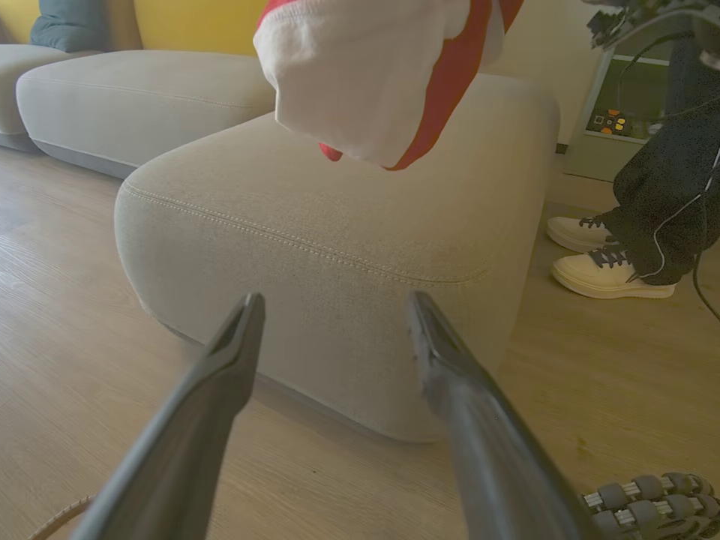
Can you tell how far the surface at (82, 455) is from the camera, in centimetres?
52.2 centimetres
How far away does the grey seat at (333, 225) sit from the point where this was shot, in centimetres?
40.6 centimetres
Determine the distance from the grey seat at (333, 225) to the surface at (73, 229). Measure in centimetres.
95.5 centimetres
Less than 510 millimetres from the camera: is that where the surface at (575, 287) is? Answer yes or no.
no
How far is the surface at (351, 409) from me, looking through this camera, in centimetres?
47.0 centimetres
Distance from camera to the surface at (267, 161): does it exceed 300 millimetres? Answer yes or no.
yes
